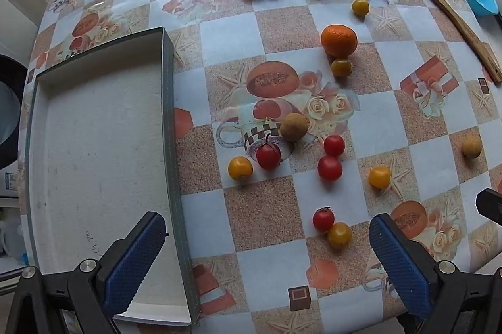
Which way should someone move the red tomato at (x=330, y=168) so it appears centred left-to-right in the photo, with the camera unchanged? Left
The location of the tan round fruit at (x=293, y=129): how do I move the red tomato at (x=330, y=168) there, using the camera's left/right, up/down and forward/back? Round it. Left by 3 cm, then up by 3 cm, then forward by 0 cm
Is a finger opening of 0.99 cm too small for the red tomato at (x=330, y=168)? Yes
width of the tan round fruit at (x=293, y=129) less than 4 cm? Yes
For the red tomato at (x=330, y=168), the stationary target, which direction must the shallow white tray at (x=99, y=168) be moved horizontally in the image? Right
